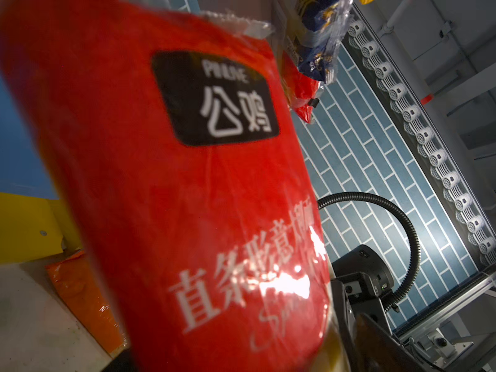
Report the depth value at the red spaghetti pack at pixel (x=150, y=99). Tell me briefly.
I'd say 5.1 cm.
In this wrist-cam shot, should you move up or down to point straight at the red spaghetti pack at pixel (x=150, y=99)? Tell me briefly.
Shift up.
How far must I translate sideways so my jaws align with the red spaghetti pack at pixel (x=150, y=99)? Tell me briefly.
My estimate is 2.6 cm left.
